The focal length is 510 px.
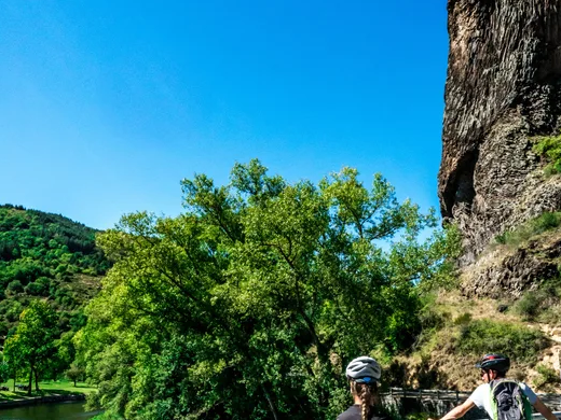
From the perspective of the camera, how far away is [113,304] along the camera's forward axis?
28.2 m

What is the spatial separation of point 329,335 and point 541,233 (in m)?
26.4

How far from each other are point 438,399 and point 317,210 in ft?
44.4

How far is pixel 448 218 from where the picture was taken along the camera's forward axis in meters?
59.3

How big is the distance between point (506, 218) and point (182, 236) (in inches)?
1329

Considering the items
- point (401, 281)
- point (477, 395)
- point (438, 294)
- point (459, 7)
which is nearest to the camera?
point (477, 395)

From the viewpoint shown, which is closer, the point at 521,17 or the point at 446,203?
the point at 521,17

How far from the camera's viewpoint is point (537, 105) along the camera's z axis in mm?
48899

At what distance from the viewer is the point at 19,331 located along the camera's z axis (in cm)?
7489

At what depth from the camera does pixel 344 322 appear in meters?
21.3

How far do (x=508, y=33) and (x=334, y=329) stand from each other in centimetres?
4141

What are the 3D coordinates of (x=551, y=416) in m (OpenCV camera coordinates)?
(2.53, 1.93, 4.53)

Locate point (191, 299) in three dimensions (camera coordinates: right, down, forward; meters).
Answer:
(-4.27, 4.39, 25.35)

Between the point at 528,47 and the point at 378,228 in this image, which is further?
the point at 528,47

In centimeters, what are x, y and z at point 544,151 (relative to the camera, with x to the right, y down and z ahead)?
(2483, -554, 4661)

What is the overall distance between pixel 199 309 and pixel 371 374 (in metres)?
22.4

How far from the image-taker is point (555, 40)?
158 feet

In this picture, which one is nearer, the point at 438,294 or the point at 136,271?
the point at 136,271

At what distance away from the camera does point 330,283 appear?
2140cm

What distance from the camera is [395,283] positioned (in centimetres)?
2445

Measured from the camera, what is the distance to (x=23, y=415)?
5355 centimetres

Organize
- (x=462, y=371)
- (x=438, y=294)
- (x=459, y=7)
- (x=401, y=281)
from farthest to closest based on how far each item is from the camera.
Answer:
(x=459, y=7), (x=438, y=294), (x=462, y=371), (x=401, y=281)

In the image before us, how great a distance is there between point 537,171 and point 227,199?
31613 mm
